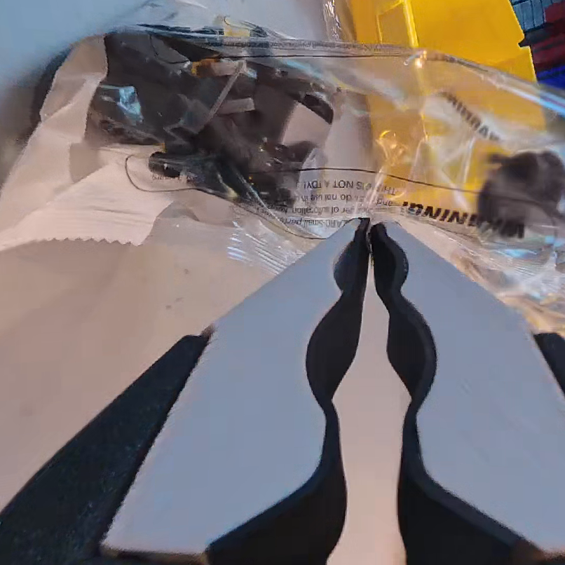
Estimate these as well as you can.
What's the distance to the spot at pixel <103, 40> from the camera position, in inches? Estimated at 7 inches.
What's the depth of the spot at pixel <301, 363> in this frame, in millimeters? Roughly 90 millimeters.
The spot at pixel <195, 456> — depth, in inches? That's 3 inches.
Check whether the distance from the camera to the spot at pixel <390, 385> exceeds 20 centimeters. yes
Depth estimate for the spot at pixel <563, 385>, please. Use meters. Looks like 0.08 meters.
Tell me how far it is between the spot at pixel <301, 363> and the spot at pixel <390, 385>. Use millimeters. roughly 298 millimeters
